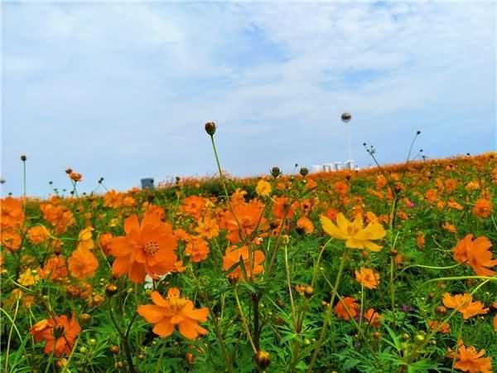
The orange cosmos flower at (x=144, y=248) width?
[A] 4.3 in
[B] 2.3 in
[B] 2.3 in
The orange cosmos flower at (x=144, y=248) is how far from the yellow cosmos flower at (x=354, y=232)?
[A] 7.1 in
[B] 3.5 in
[A] 7.1 in
how long is the thing, the yellow cosmos flower at (x=354, y=232)
[A] 4.2 in
[B] 2.1 in
[C] 8.7 in
[D] 17.9 in
[B] 2.1 in
Give the 3D distance separating the thin stem at (x=224, y=187) and the green stem at (x=244, y=321).
[A] 8.9 in
[B] 5.3 in
[B] 5.3 in
I'd like the distance from the camera to the thin stem at (x=224, y=187).
[A] 26.2 in
[B] 121.4 in
[C] 12.1 in
[D] 56.3 in
[A] 26.2 in
